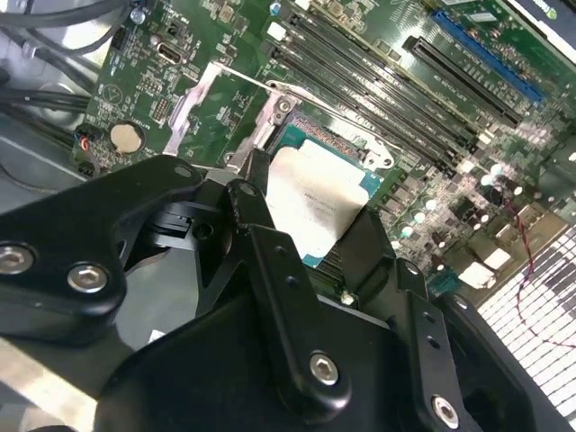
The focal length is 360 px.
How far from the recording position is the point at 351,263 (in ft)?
0.464

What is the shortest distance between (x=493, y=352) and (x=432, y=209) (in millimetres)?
188

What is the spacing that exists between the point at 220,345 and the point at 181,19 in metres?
0.208

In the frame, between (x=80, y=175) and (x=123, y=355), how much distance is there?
0.745 ft

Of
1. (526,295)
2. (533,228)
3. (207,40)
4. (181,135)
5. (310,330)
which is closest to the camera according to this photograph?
(310,330)

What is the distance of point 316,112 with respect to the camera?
23.5cm

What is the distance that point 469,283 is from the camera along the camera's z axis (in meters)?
0.267

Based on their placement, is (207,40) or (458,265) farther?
(458,265)

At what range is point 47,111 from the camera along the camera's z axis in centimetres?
25.0

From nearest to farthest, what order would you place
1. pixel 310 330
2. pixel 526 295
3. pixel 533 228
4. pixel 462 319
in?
pixel 310 330 < pixel 462 319 < pixel 533 228 < pixel 526 295

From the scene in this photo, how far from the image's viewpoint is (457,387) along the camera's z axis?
7.6 centimetres

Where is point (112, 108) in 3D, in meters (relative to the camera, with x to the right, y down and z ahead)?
(-0.115, -0.070, 0.234)

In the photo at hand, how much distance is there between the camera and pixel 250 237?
0.087 metres

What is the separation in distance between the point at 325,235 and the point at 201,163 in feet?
0.437

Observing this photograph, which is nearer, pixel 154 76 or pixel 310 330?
pixel 310 330

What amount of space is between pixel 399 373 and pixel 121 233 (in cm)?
6.9

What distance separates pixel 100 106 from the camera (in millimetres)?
234

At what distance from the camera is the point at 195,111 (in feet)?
0.774

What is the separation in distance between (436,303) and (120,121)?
8.65 inches

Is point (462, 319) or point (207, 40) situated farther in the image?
point (207, 40)

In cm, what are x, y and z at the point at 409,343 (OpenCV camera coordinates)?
(2.9, 3.0, 8.3)

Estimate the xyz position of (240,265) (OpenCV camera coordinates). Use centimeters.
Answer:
(-1.1, 1.3, 8.9)

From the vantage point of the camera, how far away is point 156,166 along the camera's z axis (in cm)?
10.0
